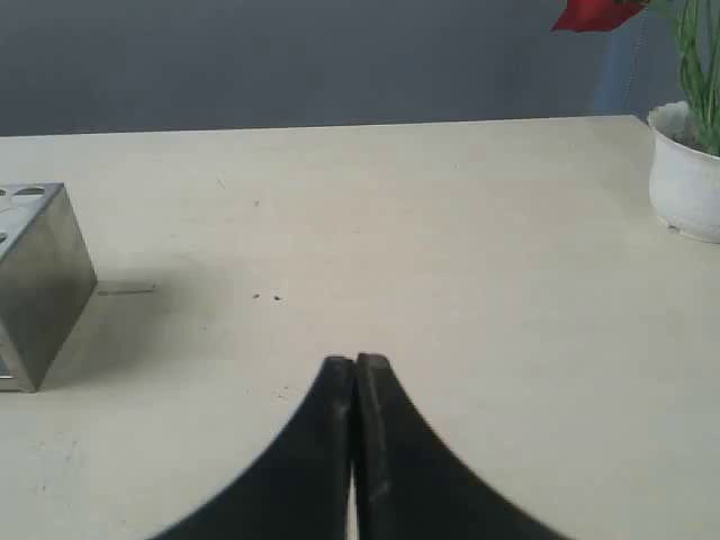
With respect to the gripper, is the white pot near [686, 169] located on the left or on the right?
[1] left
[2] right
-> [2] right
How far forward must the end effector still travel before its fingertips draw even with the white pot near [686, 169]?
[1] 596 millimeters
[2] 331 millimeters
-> [2] 331 millimeters
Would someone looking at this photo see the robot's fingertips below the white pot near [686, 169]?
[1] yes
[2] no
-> [1] yes
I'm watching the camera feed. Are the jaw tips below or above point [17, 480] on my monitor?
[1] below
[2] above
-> [2] above
